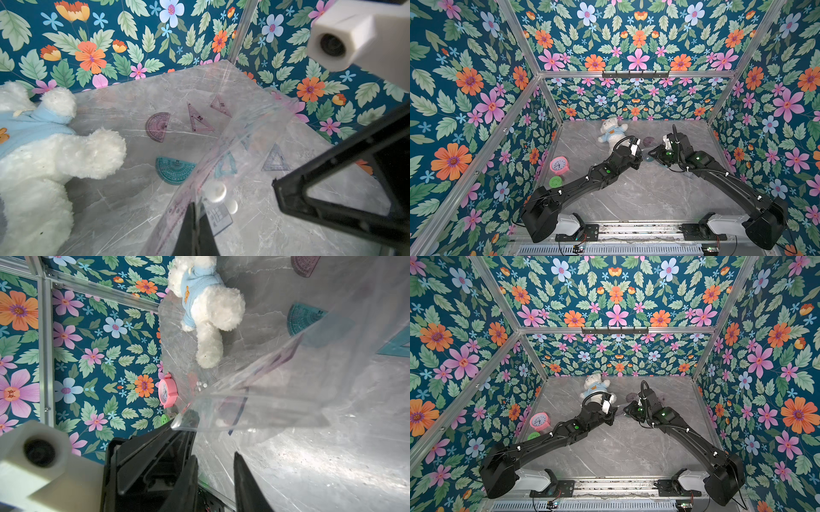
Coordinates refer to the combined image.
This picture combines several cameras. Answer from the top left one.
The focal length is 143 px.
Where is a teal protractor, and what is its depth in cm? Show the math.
Position in the image: (173, 170)
Edges: (171, 184), (176, 159)
Span in pixels = sqrt((176 - 171)^2 + (184 - 159)^2) = 25 px
Real span ≈ 5.5 cm
Distance from the camera = focal length * real span / span in pixels = 143 * 5.5 / 25 = 31.5 cm
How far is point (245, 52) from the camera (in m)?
0.70
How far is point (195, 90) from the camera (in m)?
0.52
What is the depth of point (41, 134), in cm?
23.0
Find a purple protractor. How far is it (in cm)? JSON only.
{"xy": [157, 126], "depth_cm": 39.5}
